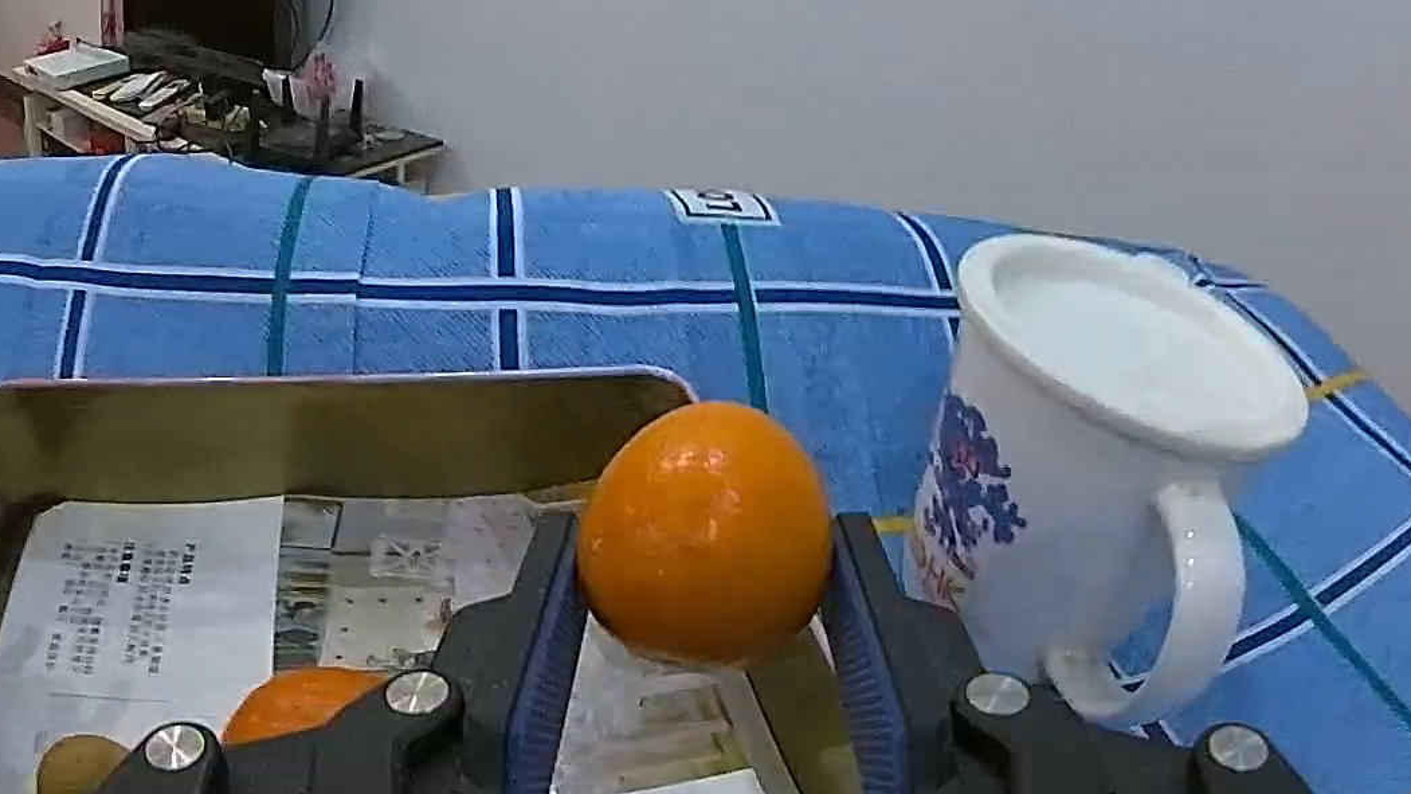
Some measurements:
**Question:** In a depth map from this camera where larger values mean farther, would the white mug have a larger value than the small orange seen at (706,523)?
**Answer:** yes

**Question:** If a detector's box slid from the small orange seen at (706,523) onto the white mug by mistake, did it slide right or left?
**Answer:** right

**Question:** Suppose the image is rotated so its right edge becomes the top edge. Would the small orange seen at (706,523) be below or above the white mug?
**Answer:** below

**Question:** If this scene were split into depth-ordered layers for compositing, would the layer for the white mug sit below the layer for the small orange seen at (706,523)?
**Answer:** yes

